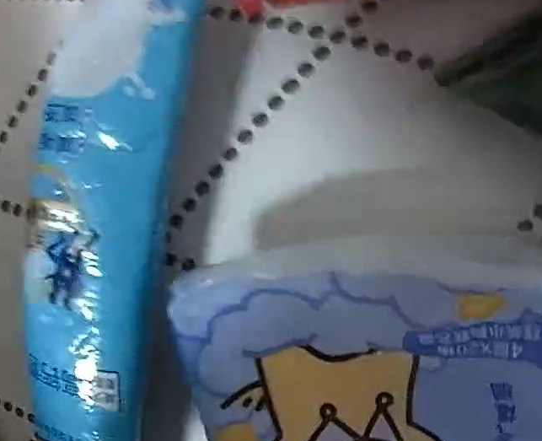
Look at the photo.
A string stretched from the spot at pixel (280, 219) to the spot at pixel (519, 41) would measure 5.4 centimetres.
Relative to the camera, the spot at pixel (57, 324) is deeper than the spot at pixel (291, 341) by 2.1 centimetres.
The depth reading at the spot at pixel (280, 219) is 9.4 centimetres.
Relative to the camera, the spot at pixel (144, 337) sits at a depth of 9.9 centimetres.
